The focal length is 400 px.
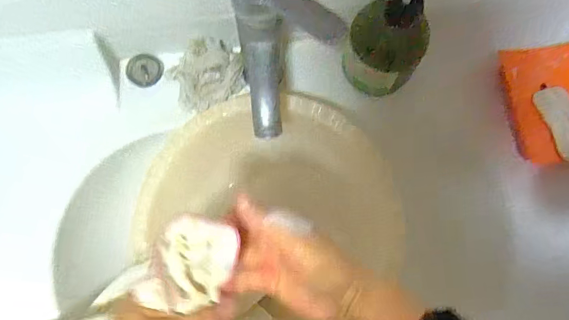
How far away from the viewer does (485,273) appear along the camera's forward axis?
46.9 cm

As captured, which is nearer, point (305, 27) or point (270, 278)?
point (270, 278)

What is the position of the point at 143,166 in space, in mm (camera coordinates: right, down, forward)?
(-168, 8, 475)

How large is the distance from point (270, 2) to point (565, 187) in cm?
39.1

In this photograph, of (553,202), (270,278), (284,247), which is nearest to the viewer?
(284,247)

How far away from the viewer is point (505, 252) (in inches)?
18.35

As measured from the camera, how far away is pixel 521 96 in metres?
0.461

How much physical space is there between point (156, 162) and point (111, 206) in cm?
7.1

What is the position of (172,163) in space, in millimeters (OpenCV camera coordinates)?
(-134, 4, 481)

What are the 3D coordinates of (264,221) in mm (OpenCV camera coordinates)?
(-14, 43, 281)

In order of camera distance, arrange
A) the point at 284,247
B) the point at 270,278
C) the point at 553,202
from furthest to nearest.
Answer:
the point at 553,202 → the point at 270,278 → the point at 284,247

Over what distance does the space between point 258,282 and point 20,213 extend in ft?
1.046

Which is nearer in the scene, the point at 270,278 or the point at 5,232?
the point at 270,278

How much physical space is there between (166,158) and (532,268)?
442mm

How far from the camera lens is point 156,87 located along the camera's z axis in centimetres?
48.3

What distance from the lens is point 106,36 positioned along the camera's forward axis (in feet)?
1.502

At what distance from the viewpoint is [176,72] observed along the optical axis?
0.472 meters

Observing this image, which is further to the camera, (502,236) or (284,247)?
(502,236)

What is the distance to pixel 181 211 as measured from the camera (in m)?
0.486

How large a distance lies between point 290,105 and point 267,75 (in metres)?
0.063

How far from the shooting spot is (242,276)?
321mm

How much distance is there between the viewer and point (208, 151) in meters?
0.486

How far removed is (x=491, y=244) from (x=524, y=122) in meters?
0.146
